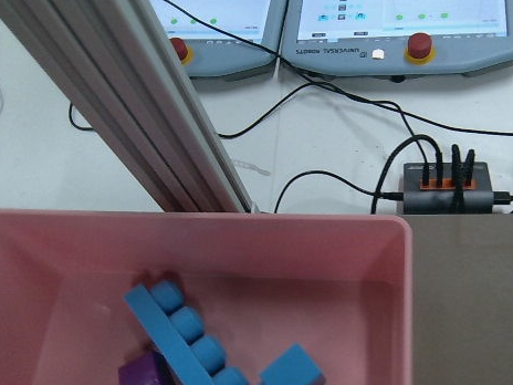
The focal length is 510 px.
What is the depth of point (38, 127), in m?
0.691
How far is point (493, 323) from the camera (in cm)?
40.8
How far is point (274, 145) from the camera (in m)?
0.633
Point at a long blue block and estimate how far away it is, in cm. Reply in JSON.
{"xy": [173, 346], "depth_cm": 39.6}
